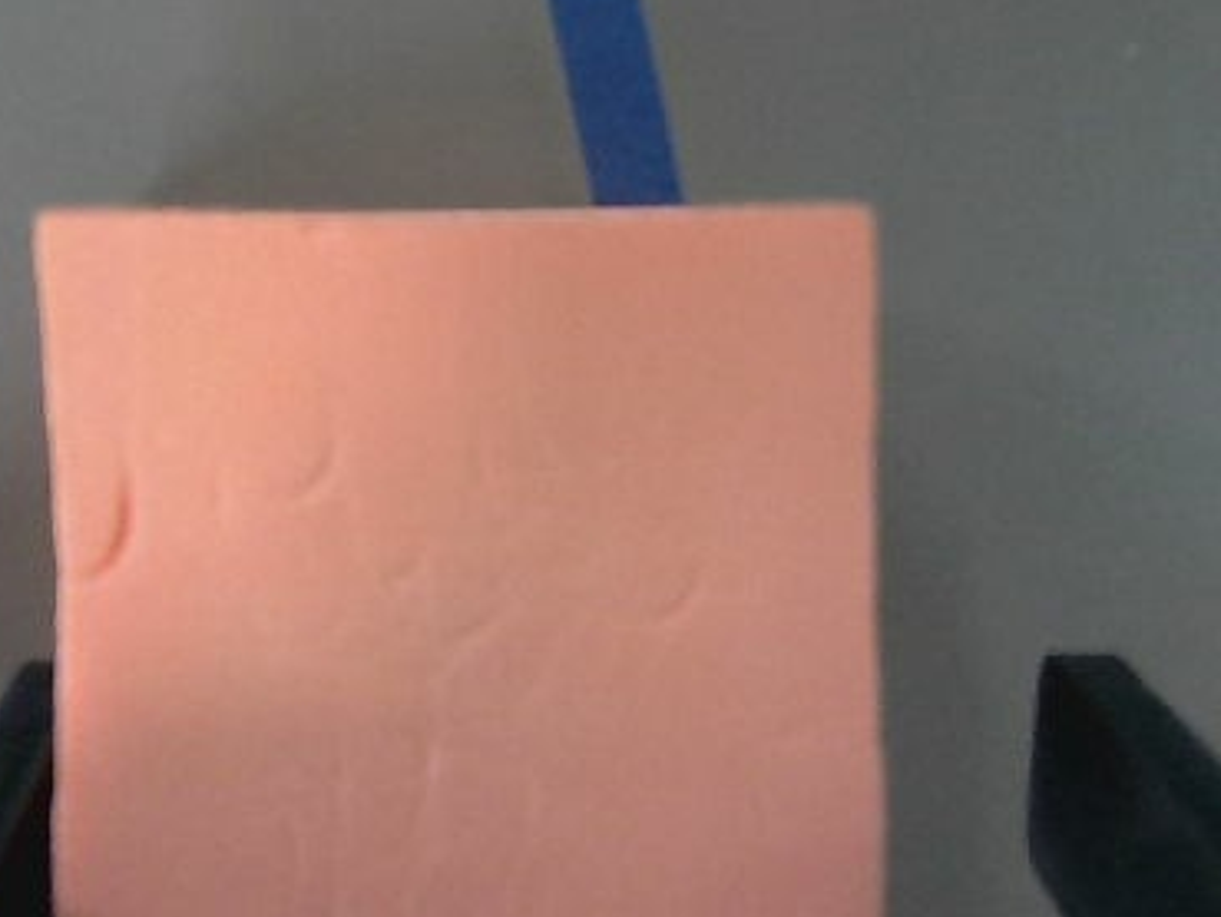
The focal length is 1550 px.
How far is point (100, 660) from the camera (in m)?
0.107
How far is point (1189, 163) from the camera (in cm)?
17.5
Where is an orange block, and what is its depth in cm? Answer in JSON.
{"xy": [468, 518], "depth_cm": 10.8}
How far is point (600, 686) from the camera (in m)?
0.109
